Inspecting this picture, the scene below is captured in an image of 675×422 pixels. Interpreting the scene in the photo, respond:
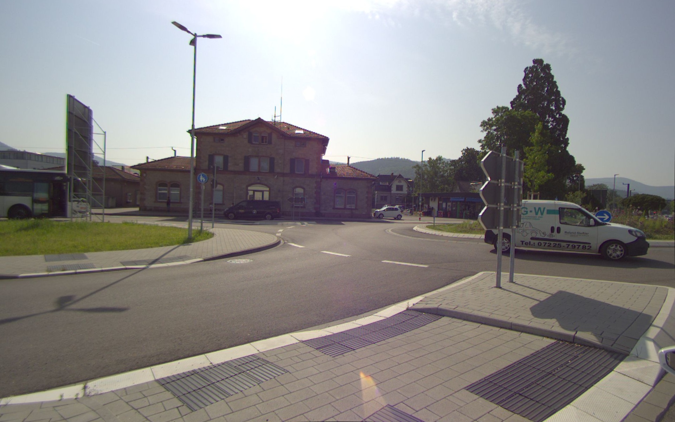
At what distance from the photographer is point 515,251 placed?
1164cm

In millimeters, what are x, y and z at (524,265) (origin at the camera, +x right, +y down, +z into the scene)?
(4853, 1311, 9092)

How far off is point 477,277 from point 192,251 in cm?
809

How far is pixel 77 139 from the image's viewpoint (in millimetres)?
17606

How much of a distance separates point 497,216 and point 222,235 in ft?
36.2

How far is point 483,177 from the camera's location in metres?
6.04

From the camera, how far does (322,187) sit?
131ft

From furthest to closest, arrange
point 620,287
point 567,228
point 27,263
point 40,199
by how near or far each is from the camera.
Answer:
point 40,199
point 567,228
point 27,263
point 620,287

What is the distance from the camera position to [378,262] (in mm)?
9147

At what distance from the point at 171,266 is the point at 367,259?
5.16 metres

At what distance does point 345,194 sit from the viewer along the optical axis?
40.4 m

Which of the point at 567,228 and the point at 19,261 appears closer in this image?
the point at 19,261

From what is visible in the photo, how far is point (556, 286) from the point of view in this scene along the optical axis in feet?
19.7

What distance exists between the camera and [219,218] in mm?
27911

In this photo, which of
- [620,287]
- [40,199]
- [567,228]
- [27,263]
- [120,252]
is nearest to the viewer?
[620,287]

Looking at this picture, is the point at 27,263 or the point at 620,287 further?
the point at 27,263

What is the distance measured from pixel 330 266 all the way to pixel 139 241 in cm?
743

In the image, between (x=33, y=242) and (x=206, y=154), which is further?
(x=206, y=154)

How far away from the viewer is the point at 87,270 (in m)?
7.86

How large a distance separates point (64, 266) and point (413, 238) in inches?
485

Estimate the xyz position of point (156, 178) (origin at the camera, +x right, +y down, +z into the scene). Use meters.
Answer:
(-20.24, -3.77, 38.20)

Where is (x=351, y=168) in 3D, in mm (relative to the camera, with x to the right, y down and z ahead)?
(1286, -5144, 40966)

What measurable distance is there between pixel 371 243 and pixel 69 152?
48.5ft
